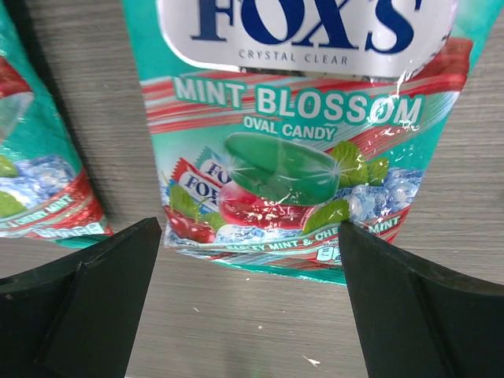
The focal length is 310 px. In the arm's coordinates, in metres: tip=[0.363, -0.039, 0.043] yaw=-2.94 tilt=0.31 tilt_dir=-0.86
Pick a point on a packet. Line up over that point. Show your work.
Packet: pixel (298, 113)
Spot straight below the gripper: (248, 222)
Offset right in the picture ≈ 0.019 m
Offset up in the picture ≈ 0.057 m
Picture right, in the arm's axes = (cos(yaw), sin(yaw)) = (cos(-2.94), sin(-2.94)) = (-0.980, -0.200)
Picture up, in the arm's axes = (-sin(yaw), cos(yaw)) = (0.200, -0.980)
Move = offset right * picture right + offset up * picture up = 0.019 * (-0.980, -0.200) + 0.057 * (0.200, -0.980) = (-0.007, -0.060) m
New position = tip + move = (0.363, -0.039) + (-0.007, -0.060) = (0.356, -0.099) m
Distance to move = sqrt((-0.007)^2 + (-0.060)^2) = 0.060 m
Lined up before moving (within 0.02 m)? 0.060 >= 0.02, so no
